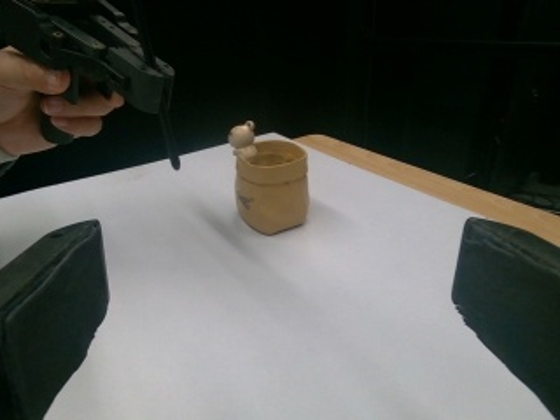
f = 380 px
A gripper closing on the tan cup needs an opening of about 7 centimetres.
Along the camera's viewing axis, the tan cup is 37 centimetres out.
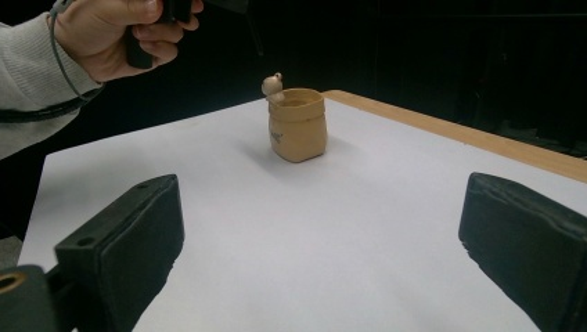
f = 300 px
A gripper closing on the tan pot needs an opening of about 7 centimetres.
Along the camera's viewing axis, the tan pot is 37 centimetres out.
